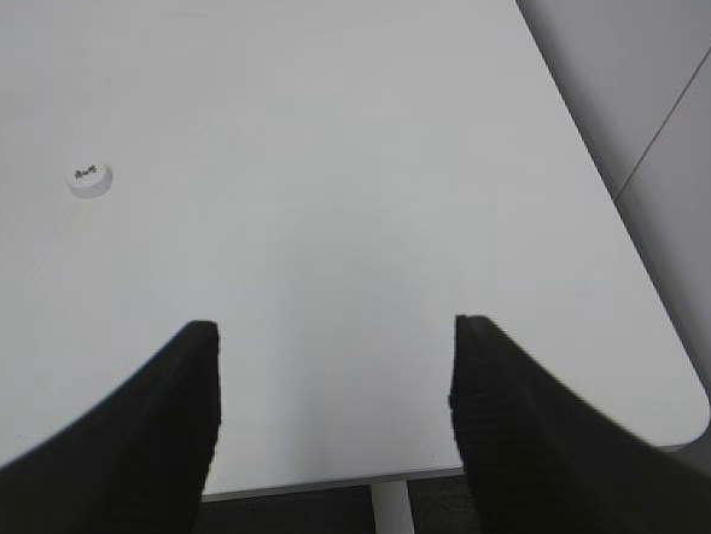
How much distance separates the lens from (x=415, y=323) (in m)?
0.375

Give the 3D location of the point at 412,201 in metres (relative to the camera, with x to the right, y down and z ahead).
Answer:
(0.041, -0.048, 0.431)

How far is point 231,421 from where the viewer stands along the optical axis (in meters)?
0.335

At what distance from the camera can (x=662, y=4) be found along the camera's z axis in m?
0.412

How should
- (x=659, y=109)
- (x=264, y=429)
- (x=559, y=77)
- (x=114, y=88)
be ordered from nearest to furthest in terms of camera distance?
(x=264, y=429)
(x=659, y=109)
(x=114, y=88)
(x=559, y=77)

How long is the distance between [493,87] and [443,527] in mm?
789

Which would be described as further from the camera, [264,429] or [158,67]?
[158,67]

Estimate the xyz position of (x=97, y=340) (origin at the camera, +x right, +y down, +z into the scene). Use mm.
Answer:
(-155, 44, 356)

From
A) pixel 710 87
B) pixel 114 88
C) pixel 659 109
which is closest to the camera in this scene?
pixel 710 87

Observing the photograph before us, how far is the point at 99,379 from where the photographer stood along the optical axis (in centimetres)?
34.3

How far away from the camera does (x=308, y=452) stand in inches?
12.91

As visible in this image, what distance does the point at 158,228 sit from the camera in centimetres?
40.5

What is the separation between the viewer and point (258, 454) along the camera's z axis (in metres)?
0.325

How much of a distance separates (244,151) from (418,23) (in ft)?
0.742

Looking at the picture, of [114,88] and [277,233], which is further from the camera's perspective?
[114,88]

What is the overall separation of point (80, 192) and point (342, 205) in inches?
7.33

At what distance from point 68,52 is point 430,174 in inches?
12.93

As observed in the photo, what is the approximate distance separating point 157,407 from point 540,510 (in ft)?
0.175

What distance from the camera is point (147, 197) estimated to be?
419 millimetres

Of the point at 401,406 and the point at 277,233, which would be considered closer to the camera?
the point at 401,406

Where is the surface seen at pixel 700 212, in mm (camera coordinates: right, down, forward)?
(229, -37, 399)

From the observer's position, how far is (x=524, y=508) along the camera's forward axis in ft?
0.275
